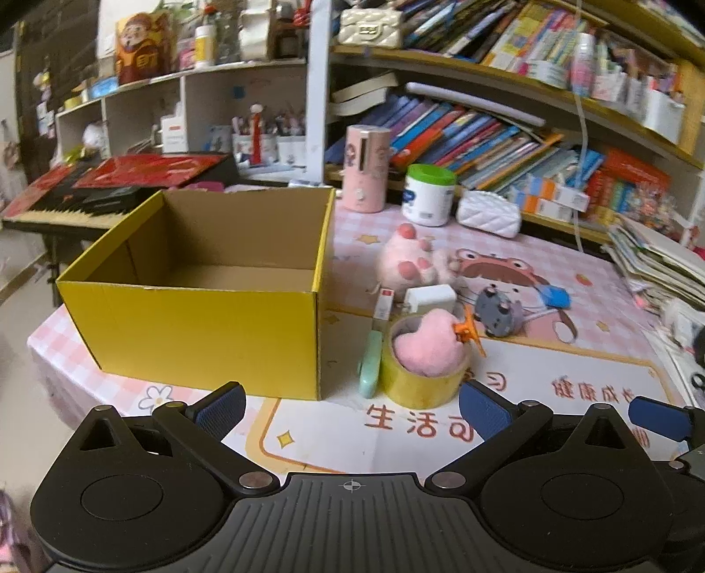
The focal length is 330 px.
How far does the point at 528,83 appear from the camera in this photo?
1.530 feet

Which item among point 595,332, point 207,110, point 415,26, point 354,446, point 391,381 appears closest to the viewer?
point 354,446

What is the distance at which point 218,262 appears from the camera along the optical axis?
0.434m

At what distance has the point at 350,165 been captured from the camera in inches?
22.60

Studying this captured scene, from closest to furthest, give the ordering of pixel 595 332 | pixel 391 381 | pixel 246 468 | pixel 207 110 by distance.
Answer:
pixel 246 468
pixel 391 381
pixel 595 332
pixel 207 110

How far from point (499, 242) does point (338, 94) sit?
460mm

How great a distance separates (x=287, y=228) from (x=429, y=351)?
0.803ft

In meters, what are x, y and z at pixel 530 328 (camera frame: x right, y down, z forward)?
(0.229, 0.031, 0.384)

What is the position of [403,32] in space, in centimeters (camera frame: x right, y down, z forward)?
(9.9, -54.3, 48.4)

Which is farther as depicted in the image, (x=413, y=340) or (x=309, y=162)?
(x=309, y=162)

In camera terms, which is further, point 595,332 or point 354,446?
point 595,332

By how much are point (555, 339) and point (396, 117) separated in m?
0.561

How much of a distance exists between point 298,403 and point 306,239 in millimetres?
223

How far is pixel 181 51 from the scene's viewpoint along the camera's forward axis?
0.614 metres

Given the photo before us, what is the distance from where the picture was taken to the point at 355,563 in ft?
0.127

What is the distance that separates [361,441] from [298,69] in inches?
38.81

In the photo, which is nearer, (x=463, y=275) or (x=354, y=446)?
(x=354, y=446)

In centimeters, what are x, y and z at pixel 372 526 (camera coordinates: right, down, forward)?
(0.3, 3.8, 4.7)

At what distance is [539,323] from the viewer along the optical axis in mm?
392

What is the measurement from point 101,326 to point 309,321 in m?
0.195

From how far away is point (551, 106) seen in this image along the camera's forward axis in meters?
0.558

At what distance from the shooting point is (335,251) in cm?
49.3

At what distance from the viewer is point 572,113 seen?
559mm
